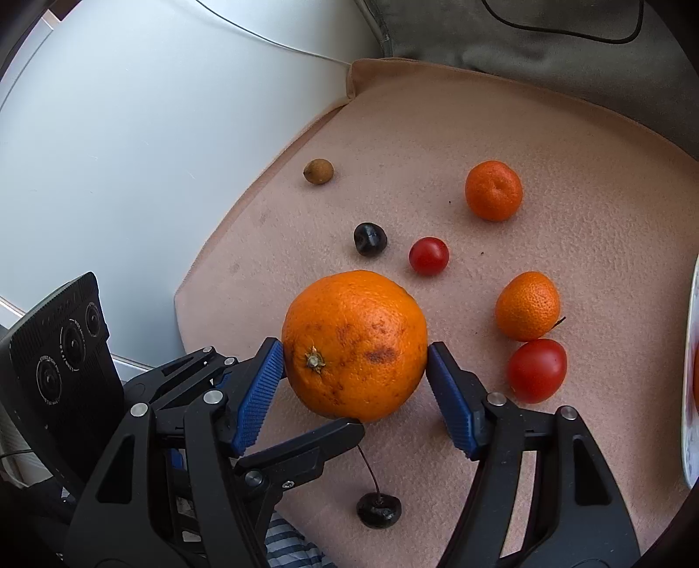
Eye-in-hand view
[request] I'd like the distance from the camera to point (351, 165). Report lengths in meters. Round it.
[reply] It's 0.26 meters away.
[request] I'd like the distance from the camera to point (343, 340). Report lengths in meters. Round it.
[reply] It's 0.10 meters away.
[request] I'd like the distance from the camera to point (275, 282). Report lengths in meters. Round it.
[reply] It's 0.23 meters away.
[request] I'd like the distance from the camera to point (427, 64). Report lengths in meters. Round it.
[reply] It's 0.25 meters away.
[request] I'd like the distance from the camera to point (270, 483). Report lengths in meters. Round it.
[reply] It's 0.07 meters away.
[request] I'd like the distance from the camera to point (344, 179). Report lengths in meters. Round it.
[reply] It's 0.25 meters away.
